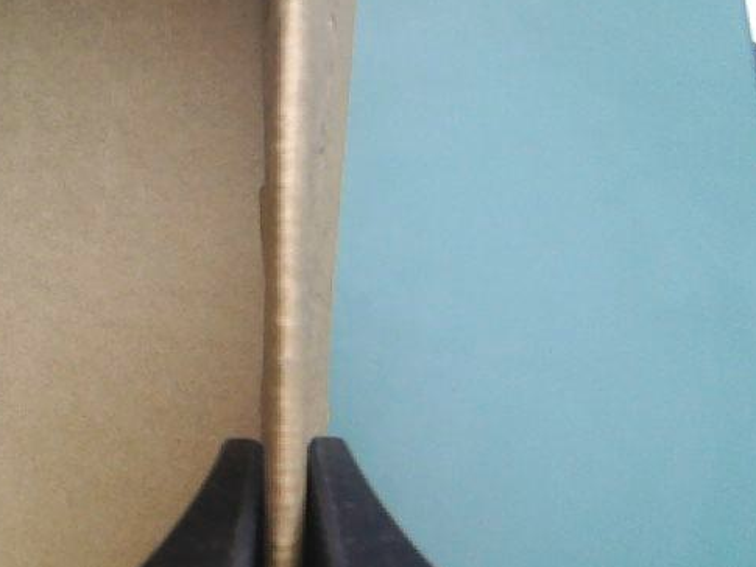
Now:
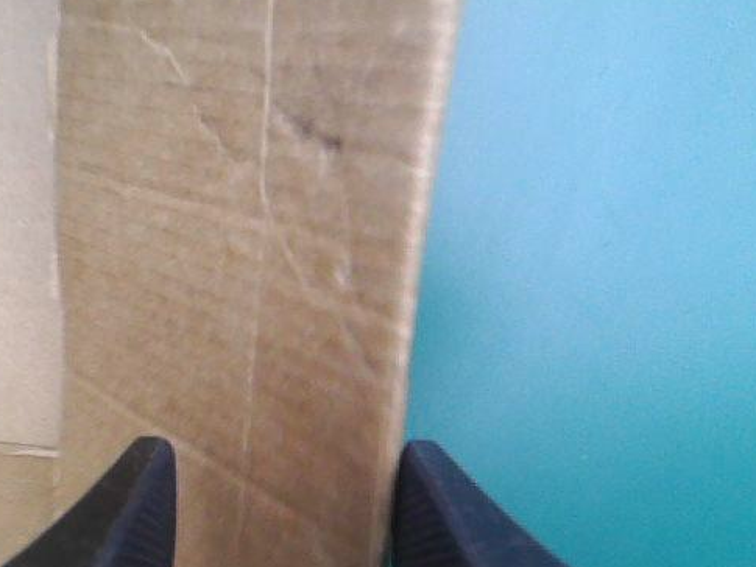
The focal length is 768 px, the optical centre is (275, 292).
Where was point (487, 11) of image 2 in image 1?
[627, 429]
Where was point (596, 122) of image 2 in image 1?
[695, 502]
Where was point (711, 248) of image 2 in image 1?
out of view
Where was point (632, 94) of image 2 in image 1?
[715, 487]
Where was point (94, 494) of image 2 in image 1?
on the gripper
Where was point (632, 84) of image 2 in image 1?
[714, 481]
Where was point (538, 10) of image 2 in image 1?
[657, 431]
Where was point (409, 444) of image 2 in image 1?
on the gripper
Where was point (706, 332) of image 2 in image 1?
out of view
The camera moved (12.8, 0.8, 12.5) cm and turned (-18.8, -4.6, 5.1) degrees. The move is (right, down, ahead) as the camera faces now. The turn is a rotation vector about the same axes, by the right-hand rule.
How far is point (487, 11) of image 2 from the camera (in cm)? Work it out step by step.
In image 1: (627, 429)
Lens distortion: small
With the camera's turn undone = (627, 429) rotated by (18.8, 4.6, -5.1) degrees = (706, 139)
Disparity in x = 706 - 487 = 219 px
Pixels from centre = 706 - 275 = 431 px
Depth = (focal length · move right - pixels from centre · move ahead) / disparity = (768 · 12.8 - 431 · 12.5) / 219 = (9830.4 - 5387.5) / 219 = 4442.9 / 219 = 20.3 cm
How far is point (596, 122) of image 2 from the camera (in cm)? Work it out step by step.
In image 1: (695, 502)
Lens distortion: small
With the camera's turn undone = (695, 502) rotated by (18.8, 4.6, -5.1) degrees = (773, 207)
Disparity in x = 773 - 596 = 177 px
Pixels from centre = 773 - 275 = 498 px
Depth = (focal length · move right - pixels from centre · move ahead) / disparity = (768 · 12.8 - 498 · 12.5) / 177 = (9830.4 - 6225) / 177 = 3605.4 / 177 = 20.4 cm
